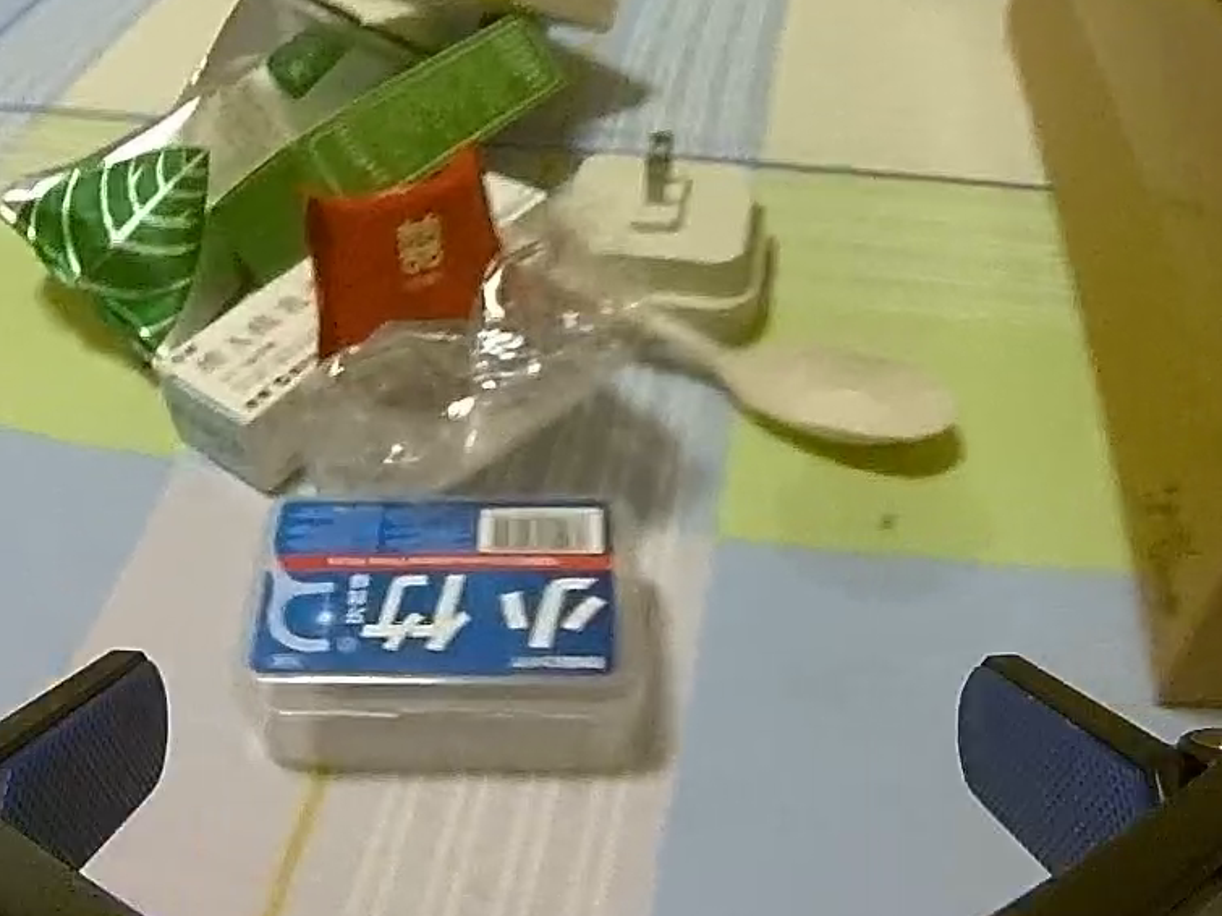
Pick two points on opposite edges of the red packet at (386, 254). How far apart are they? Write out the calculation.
Physical size ≈ 5.0 cm
Opposite edges: (314, 275), (493, 224)
Size in the image = √((493 − 314)² + (275 − 224)²) = 186 px
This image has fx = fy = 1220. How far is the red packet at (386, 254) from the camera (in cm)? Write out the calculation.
Distance = focal length × physical size ÷ size in the image = 1220 × 5.0 ÷ 186 = 32.8 cm
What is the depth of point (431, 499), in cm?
27.1
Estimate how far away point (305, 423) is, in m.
0.303
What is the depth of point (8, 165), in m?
0.443
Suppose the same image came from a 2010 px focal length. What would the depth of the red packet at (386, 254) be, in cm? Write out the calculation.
Distance = focal length × physical size ÷ size in the image = 2010 × 5.0 ÷ 186 = 54.0 cm
